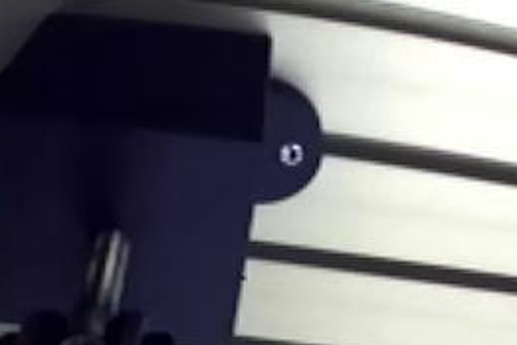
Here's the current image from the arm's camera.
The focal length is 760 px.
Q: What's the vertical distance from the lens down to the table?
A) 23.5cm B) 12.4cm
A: A
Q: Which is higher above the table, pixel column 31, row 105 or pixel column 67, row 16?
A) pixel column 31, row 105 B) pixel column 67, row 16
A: A
